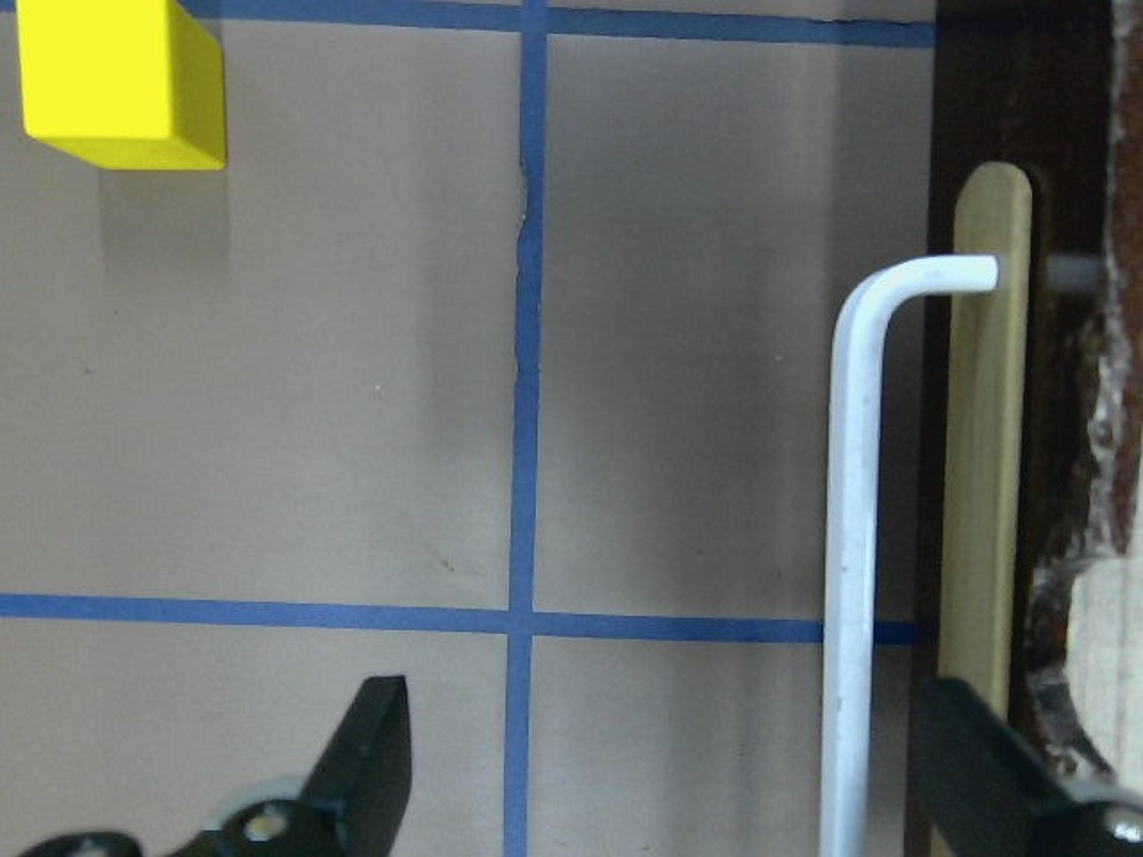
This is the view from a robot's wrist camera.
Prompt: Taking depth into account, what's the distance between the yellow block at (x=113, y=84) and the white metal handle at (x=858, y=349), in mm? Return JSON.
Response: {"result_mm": 251}

